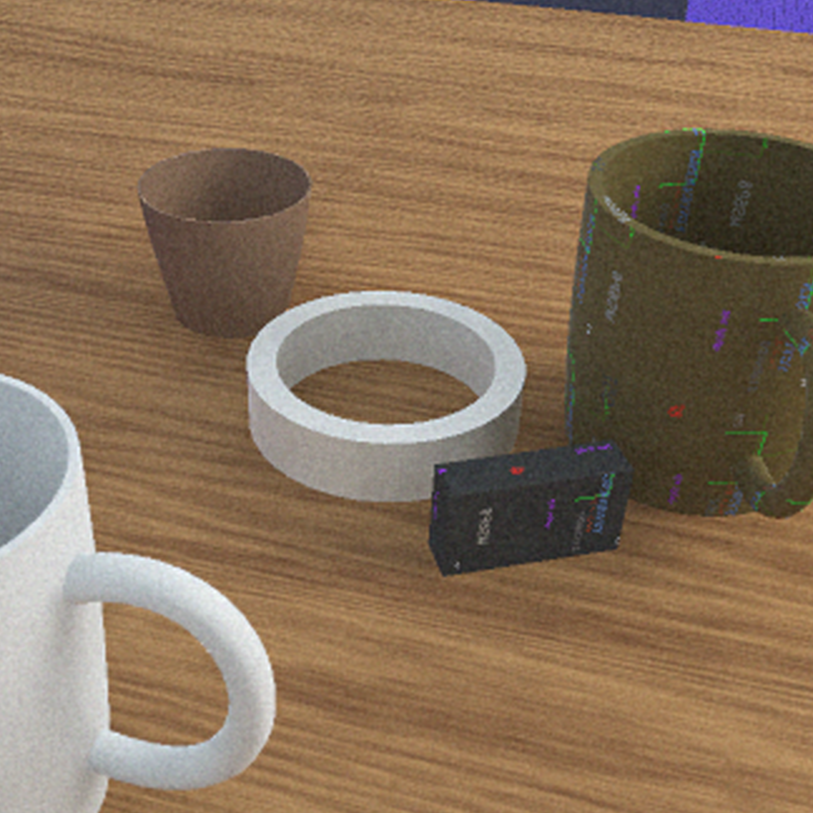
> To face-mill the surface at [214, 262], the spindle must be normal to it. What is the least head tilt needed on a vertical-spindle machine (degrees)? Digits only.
80
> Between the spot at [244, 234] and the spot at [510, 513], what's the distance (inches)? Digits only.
6
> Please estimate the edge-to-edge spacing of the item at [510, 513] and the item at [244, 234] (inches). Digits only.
5
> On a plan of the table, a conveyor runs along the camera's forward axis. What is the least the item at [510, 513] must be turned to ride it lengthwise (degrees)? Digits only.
72
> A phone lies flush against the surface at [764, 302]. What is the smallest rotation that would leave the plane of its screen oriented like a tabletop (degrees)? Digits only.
90
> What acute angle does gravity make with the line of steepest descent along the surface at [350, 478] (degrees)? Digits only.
0
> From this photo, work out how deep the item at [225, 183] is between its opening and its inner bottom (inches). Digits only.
2
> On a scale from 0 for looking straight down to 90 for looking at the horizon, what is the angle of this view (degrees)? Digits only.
55
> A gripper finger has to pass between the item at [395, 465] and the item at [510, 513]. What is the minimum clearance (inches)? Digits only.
1
